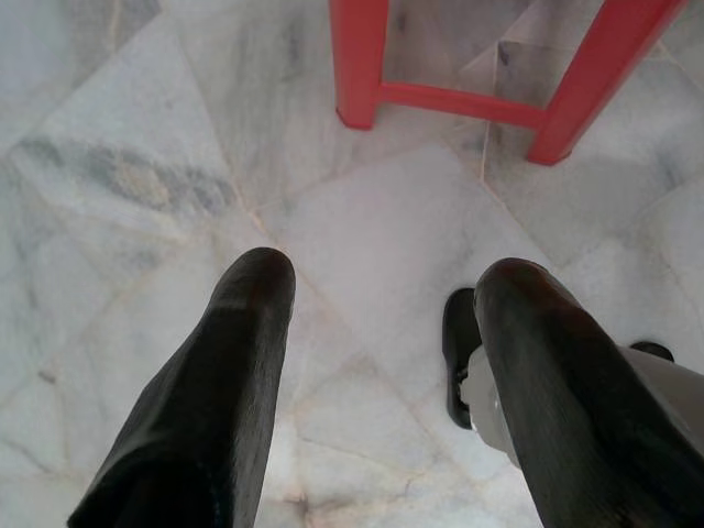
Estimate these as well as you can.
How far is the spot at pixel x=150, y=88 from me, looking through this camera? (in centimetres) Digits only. 71.7
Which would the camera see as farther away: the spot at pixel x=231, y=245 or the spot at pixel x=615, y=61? spot at pixel x=231, y=245
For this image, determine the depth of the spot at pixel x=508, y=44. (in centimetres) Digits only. 65.3
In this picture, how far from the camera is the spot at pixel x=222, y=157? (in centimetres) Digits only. 69.6
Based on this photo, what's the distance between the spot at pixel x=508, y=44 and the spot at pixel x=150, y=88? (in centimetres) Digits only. 56.3
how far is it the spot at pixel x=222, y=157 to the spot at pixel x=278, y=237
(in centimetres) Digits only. 15.5
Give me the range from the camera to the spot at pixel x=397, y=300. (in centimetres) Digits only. 65.6
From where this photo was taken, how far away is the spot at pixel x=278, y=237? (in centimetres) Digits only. 68.1
